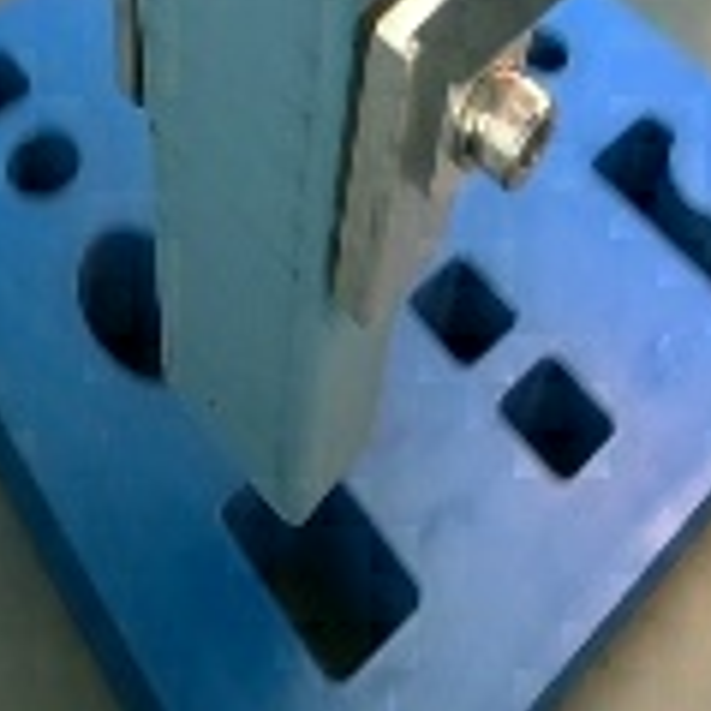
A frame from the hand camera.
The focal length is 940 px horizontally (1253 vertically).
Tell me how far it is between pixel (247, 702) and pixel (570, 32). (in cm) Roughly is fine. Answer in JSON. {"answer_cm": 20}
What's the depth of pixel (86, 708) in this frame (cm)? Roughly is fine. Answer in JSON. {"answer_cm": 25}
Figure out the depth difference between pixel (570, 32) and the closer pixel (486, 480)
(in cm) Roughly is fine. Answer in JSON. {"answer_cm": 8}
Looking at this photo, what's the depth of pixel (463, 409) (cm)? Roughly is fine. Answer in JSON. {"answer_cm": 24}
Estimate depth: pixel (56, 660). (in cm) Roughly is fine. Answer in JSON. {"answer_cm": 25}
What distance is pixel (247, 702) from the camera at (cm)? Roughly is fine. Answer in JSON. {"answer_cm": 20}
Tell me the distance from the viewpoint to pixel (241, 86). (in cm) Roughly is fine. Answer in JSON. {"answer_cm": 13}
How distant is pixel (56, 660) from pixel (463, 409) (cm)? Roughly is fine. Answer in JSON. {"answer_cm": 12}
